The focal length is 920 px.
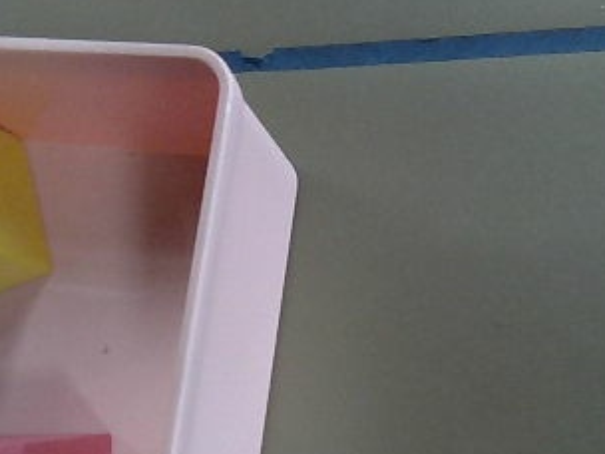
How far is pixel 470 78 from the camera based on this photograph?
1.205ft

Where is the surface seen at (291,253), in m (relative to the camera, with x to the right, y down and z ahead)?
(-0.004, 0.011, 0.376)

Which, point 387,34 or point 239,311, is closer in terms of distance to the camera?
point 239,311

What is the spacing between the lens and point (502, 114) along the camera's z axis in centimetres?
36.1

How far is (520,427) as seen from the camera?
33.9 centimetres

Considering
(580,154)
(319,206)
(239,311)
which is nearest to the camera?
(239,311)

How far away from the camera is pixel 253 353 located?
0.34 meters

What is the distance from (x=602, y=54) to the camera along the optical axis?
35.4cm

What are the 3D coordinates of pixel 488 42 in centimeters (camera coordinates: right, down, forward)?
(7.5, -7.4, 36.8)

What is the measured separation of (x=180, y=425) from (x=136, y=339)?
11.3 centimetres

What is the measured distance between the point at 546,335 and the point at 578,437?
1.57 inches

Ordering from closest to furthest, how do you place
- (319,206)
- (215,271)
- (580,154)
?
(215,271), (580,154), (319,206)

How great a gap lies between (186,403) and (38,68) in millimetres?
131

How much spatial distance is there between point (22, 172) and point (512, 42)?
0.21 meters

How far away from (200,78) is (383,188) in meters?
0.09

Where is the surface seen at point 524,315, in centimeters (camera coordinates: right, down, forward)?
(8.5, 3.4, 34.6)

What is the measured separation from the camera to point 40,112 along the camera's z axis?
374 millimetres

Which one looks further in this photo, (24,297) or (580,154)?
(24,297)

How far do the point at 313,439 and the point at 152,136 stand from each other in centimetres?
13.6

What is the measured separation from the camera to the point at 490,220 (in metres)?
0.35

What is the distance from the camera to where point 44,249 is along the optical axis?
1.301 feet

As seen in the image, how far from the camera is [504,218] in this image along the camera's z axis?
0.35 meters

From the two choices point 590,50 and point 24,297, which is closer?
point 590,50
